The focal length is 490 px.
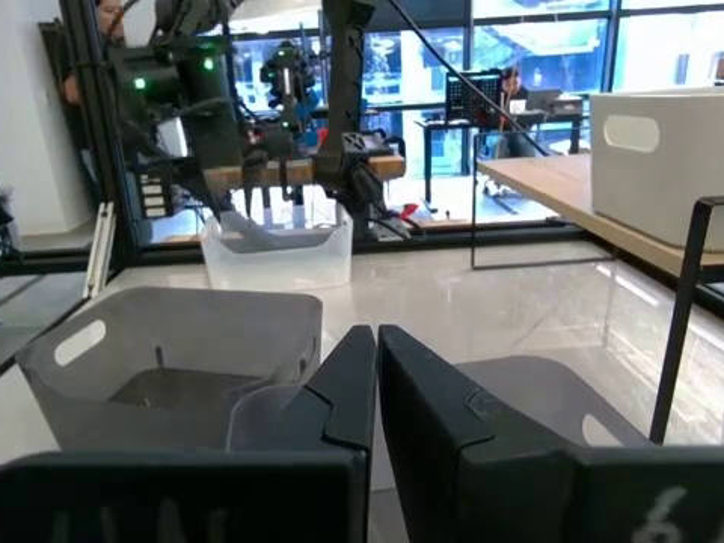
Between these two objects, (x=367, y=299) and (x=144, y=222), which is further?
(x=144, y=222)

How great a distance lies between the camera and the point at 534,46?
3165 mm

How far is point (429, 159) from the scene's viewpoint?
3.130 meters

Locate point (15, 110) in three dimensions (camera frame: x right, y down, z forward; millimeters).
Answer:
(-1791, -831, 2527)

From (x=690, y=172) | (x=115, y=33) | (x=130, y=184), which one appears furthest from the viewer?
(x=130, y=184)

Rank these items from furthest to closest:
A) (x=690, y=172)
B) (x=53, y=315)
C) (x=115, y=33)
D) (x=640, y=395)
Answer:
(x=53, y=315), (x=115, y=33), (x=640, y=395), (x=690, y=172)

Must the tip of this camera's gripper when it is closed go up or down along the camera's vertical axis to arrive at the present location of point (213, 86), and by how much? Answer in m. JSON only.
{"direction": "up", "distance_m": 0.221}

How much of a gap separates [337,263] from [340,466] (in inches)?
24.33

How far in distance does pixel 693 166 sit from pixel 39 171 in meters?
3.081

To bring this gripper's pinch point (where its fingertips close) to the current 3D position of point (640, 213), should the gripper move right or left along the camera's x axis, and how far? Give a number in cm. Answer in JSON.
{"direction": "right", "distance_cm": 17.0}

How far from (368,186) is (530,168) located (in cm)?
23.2

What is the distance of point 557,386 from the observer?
294 millimetres

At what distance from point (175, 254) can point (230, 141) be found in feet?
0.780

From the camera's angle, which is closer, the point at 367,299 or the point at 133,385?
the point at 133,385

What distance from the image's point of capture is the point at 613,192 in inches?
13.77

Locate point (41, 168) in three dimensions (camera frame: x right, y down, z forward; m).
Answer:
(-1.724, -0.556, 2.634)

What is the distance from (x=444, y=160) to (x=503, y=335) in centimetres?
275.5

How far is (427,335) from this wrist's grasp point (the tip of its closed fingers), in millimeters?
416

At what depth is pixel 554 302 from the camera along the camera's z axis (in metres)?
0.587

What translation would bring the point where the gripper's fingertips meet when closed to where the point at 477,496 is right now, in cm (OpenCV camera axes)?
(0.6, 0.6, -5.1)

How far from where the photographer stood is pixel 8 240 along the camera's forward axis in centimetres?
74.4

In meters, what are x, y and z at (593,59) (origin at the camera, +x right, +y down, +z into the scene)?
(1.475, -1.351, 3.226)

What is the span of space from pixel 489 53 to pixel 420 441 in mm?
3453

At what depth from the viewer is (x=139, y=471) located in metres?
0.035

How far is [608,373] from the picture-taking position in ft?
1.463

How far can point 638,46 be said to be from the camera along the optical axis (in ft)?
10.479

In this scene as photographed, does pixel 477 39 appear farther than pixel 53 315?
Yes
